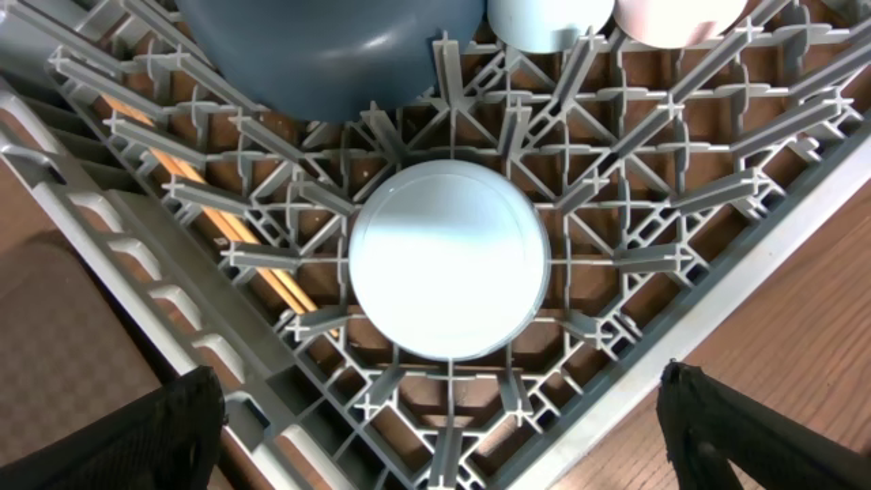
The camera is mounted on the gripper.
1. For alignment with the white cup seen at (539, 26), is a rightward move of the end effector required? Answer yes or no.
Yes
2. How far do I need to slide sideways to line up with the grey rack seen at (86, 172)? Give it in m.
Left 0.228m
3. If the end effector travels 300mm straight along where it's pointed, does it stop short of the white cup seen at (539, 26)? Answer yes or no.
No
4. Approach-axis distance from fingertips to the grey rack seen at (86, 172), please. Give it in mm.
About 206mm
